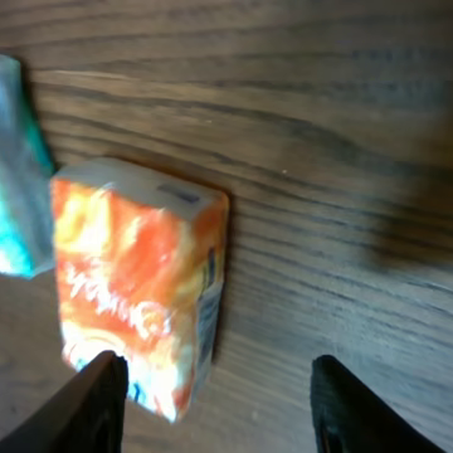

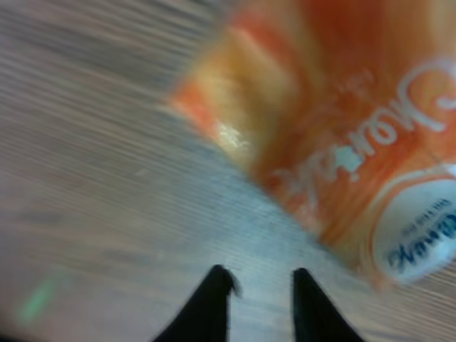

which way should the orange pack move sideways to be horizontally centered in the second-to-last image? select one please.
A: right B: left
A
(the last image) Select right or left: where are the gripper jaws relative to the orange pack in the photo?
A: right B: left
B
